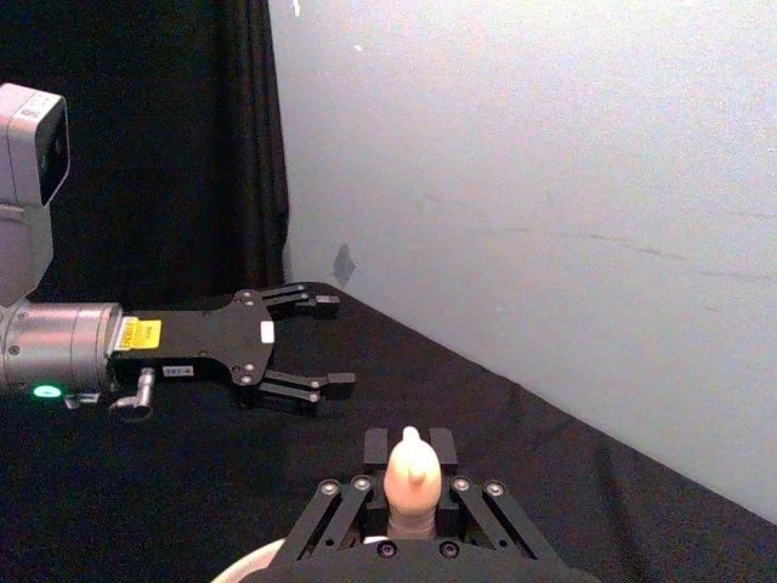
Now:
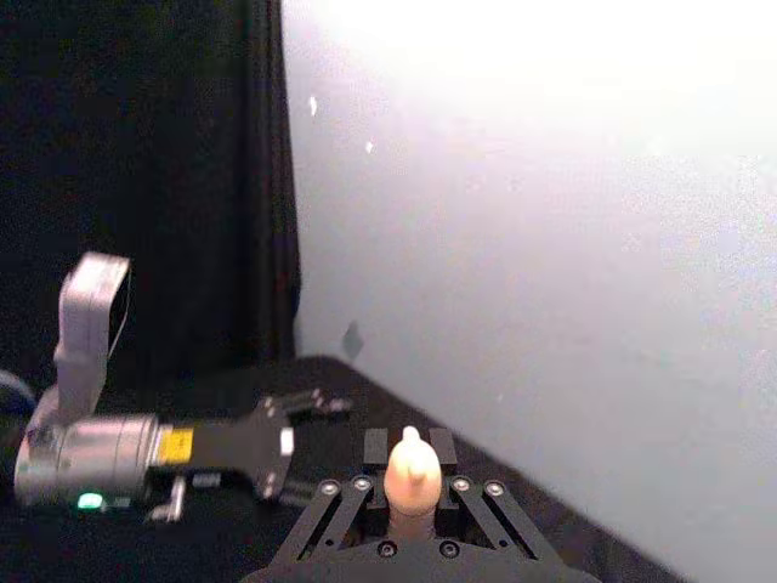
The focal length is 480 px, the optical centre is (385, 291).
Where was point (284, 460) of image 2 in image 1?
[264, 352]
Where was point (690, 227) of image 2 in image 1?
[719, 93]
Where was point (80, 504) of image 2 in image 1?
[37, 393]
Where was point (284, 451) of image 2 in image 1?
[264, 342]
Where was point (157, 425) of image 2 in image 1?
[120, 313]
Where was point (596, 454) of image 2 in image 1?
[599, 359]
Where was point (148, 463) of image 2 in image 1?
[111, 351]
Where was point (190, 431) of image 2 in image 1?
[158, 319]
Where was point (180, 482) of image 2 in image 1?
[147, 373]
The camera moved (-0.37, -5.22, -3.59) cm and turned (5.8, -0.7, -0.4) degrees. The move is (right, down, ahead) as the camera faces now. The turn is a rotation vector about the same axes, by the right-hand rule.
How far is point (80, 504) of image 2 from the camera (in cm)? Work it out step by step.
In image 1: (37, 393)
Lens distortion: small
Corrected for the turn = (37, 393) rotated by (-5.8, 0.7, 0.4) degrees = (36, 441)
Shift in y = 441 - 504 = -63 px
Pixels from centre = 441 - 291 = 150 px
Depth = (focal length × move down - pixels from centre × move ahead) / shift = (480 × (-5.22) - 150 × (-3.59)) / (-63) = (-2505.6 - (-538.5)) / (-63) = -1967.1 / (-63) = 31.2 cm
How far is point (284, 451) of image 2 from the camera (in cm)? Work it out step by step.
In image 1: (264, 342)
Lens distortion: small
Corrected for the turn = (264, 342) rotated by (-5.8, 0.7, 0.4) degrees = (268, 391)
Shift in y = 391 - 451 = -60 px
Pixels from centre = 391 - 291 = 100 px
Depth = (focal length × move down - pixels from centre × move ahead) / shift = (480 × (-5.22) - 100 × (-3.59)) / (-60) = (-2505.6 - (-359)) / (-60) = -2146.6 / (-60) = 35.8 cm
